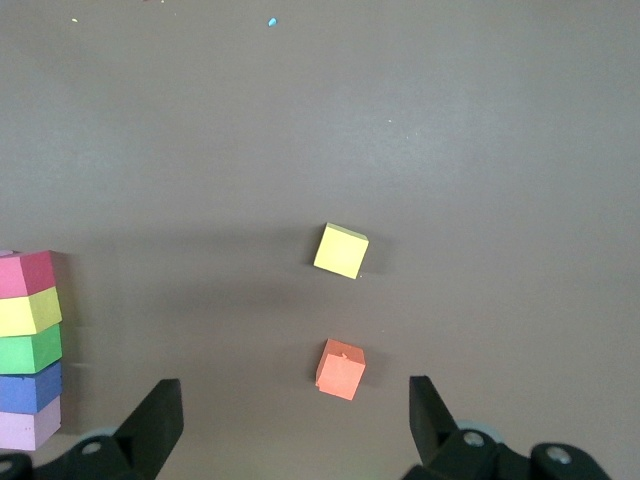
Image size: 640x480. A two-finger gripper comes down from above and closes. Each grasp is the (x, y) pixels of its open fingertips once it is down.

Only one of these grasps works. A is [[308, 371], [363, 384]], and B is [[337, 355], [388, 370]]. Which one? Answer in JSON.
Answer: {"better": "A", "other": "finger_hits_object"}

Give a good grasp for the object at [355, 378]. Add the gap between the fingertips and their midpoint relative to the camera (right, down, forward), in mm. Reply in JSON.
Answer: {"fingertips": [[314, 358], [364, 376]], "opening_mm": 83, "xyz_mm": [27, 197, 603]}

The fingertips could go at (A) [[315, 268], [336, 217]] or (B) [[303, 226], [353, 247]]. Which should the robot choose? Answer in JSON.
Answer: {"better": "A", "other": "finger_hits_object"}

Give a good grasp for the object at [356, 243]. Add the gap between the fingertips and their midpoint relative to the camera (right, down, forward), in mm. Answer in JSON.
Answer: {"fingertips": [[314, 239], [367, 257]], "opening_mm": 83, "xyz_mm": [27, 10, 573]}

